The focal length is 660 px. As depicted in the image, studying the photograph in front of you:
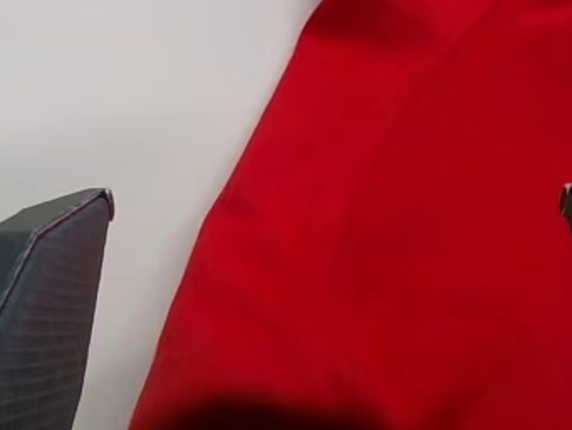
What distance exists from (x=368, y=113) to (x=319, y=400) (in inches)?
3.04

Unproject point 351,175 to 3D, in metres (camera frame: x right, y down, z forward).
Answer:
(0.015, -0.009, 0.154)

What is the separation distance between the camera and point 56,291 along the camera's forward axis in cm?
7.7

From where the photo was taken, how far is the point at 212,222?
0.143 m

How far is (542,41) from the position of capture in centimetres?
17.9

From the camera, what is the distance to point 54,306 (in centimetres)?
7.6

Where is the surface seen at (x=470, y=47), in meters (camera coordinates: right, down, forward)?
(0.050, -0.046, 0.178)

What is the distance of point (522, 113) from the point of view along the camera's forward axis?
0.171 meters

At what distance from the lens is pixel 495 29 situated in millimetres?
183

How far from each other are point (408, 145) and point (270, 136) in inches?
1.31

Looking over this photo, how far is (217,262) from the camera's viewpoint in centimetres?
13.6

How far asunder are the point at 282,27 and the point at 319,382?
10.2cm

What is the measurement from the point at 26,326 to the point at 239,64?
0.116m

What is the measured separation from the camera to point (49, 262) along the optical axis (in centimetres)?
7.5

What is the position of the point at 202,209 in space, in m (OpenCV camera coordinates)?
(-0.018, -0.001, 0.145)

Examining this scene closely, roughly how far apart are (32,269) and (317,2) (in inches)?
5.43

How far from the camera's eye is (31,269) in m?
0.070

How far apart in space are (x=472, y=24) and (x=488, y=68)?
0.64 inches
